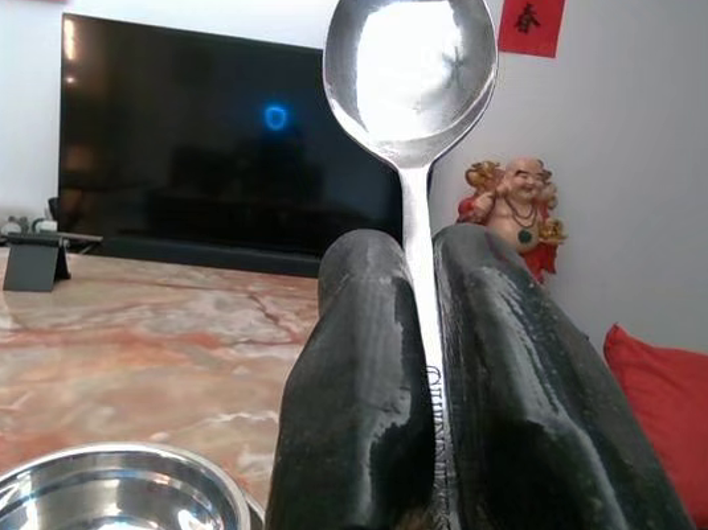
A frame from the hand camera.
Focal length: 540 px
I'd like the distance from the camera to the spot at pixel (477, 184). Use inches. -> I'd say 61.6 inches.
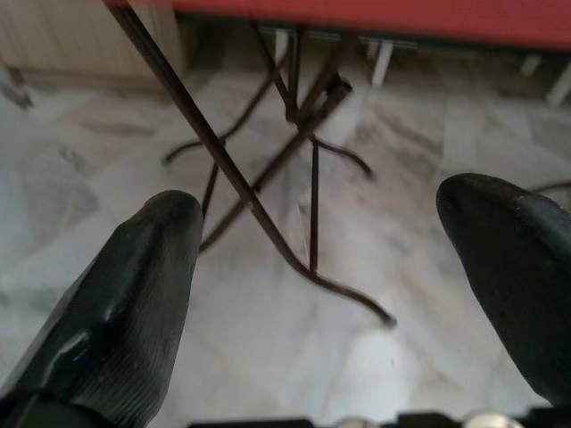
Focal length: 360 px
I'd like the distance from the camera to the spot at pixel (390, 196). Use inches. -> I'd say 42.9 inches.
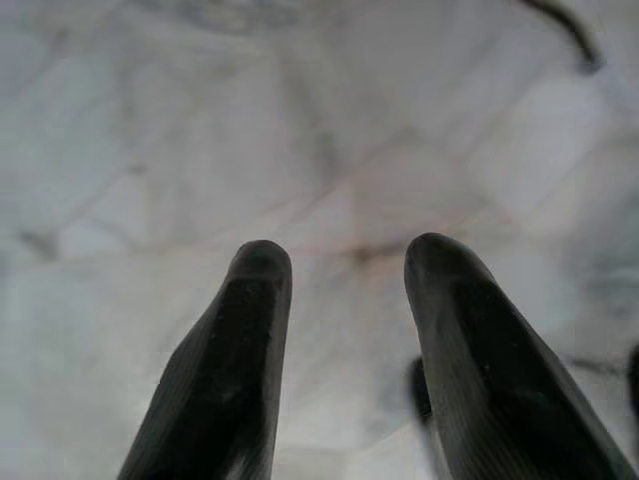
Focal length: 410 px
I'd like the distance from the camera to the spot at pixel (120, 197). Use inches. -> I'd say 31.5 inches.
